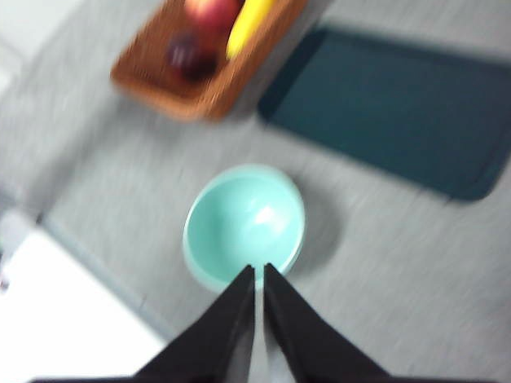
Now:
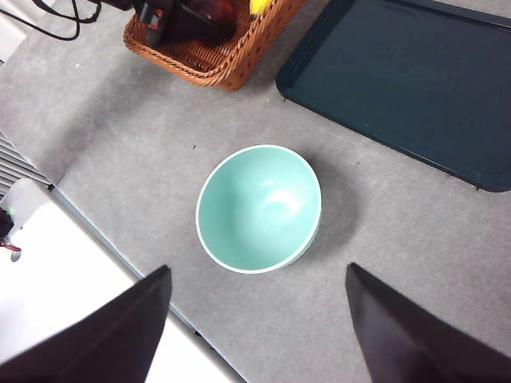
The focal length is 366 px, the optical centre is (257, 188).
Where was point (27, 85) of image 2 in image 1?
[15, 122]
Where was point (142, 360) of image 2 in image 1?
on the gripper
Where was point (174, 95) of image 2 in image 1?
[160, 126]
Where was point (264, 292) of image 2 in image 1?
hidden
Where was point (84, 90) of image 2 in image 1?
[72, 125]
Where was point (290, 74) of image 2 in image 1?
[270, 103]
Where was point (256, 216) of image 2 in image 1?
[242, 237]
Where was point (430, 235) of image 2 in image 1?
[407, 246]
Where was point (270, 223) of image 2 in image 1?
[257, 243]
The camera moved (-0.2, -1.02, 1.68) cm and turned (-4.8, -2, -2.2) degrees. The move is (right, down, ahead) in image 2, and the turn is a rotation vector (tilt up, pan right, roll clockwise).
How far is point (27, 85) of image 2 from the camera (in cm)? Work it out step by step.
Same point in image 1: (15, 122)
Lens distortion: small
With the camera's turn undone = (15, 122) rotated by (4.8, 2, 2.2) degrees = (32, 83)
Disparity in x = 32 - 27 = 5 px, too small to triangulate
Depth ≈ 62.3 cm
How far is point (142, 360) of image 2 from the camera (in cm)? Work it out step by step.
Same point in image 1: it moves with the camera, so can't triangulate
Depth ≈ 9.9 cm
